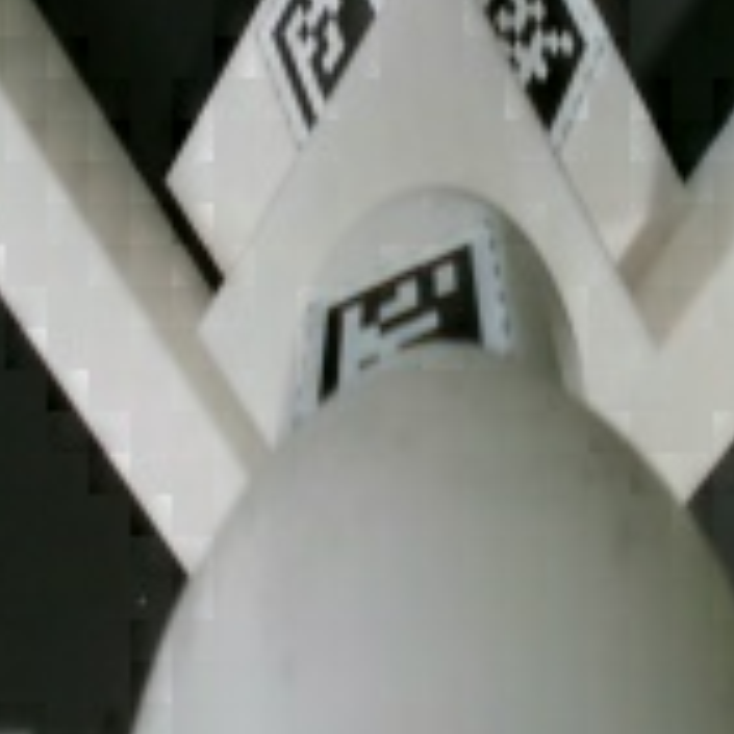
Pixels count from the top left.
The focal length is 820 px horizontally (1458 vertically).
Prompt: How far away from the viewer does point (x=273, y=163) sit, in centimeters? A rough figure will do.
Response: Approximately 19 cm.

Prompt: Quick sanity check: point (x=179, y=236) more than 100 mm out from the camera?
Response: yes

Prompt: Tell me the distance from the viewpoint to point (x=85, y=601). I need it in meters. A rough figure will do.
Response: The camera is 0.23 m from point (x=85, y=601).

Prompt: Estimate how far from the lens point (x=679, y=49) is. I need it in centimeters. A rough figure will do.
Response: The camera is 19 cm from point (x=679, y=49).

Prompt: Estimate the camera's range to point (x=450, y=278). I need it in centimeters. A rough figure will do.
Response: The depth is 10 cm.

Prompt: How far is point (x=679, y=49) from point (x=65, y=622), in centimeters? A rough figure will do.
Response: Approximately 18 cm.

